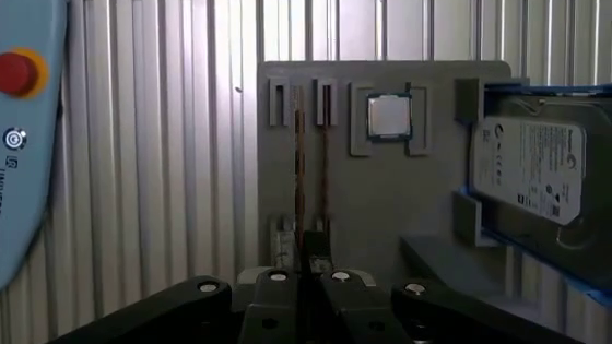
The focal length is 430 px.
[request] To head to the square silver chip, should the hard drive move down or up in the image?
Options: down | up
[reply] up
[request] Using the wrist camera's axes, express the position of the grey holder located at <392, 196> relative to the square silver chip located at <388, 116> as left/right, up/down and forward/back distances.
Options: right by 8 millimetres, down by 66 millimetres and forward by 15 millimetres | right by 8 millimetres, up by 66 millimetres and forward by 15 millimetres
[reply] right by 8 millimetres, down by 66 millimetres and forward by 15 millimetres
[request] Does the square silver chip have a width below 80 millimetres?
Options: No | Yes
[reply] Yes
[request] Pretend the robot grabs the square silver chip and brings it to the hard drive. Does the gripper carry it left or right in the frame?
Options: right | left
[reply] right
